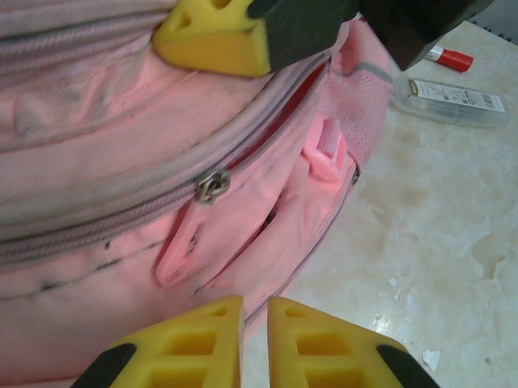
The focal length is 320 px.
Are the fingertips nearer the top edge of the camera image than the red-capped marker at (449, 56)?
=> No.
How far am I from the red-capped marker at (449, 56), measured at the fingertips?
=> ~16.4 inches.
